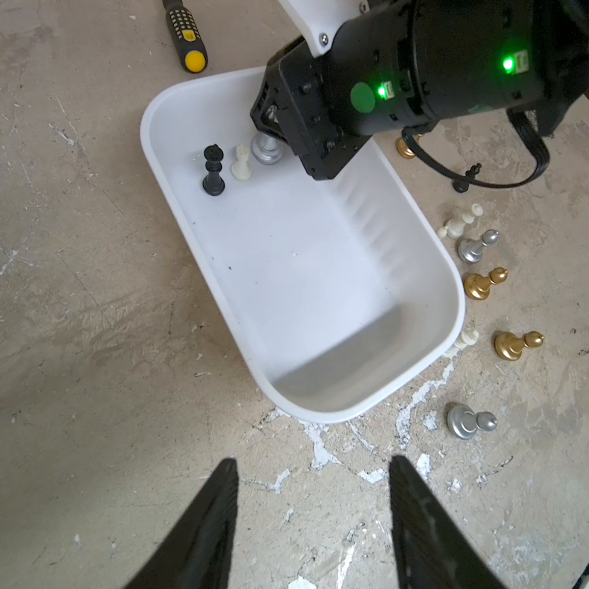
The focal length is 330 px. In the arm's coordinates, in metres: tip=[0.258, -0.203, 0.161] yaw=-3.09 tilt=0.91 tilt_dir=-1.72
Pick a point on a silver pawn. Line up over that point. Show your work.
Silver pawn: at (470, 248)
Going straight down, the gripper lands at: (262, 457)
Offset right in the picture ≈ 0.190 m
Offset up in the picture ≈ 0.173 m
Picture right, in the arm's axes = (cos(yaw), sin(yaw)) = (cos(-3.09), sin(-3.09)) = (-0.999, -0.052)
Picture up, in the arm's axes = (-sin(yaw), cos(yaw)) = (0.052, -0.999)
Move = offset right × picture right + offset up × picture up = 0.190 × (-0.999, -0.052) + 0.173 × (0.052, -0.999) = (-0.181, -0.183) m
Goal = tip + move = (0.258, -0.203) + (-0.181, -0.183) = (0.077, -0.386) m
Distance to move = √((-0.181)² + (-0.183)²) = 0.257 m
Lined up before moving (within 0.02 m)? 0.257 ≥ 0.02, so no
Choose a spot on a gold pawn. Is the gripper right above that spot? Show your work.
Gold pawn: at (509, 344)
Going straight down, the gripper lands at: (262, 457)
Offset right in the picture ≈ 0.215 m
Offset up in the picture ≈ 0.085 m
Picture right, in the arm's axes = (cos(yaw), sin(yaw)) = (cos(-3.09), sin(-3.09)) = (-0.999, -0.052)
Picture up, in the arm's axes = (-sin(yaw), cos(yaw)) = (0.052, -0.999)
Move = offset right × picture right + offset up × picture up = 0.215 × (-0.999, -0.052) + 0.085 × (0.052, -0.999) = (-0.210, -0.096) m
Goal = tip + move = (0.258, -0.203) + (-0.210, -0.096) = (0.048, -0.299) m
Distance to move = √((-0.210)² + (-0.096)²) = 0.231 m
Lined up (within 0.02 m)? 0.231 ≥ 0.02, so no
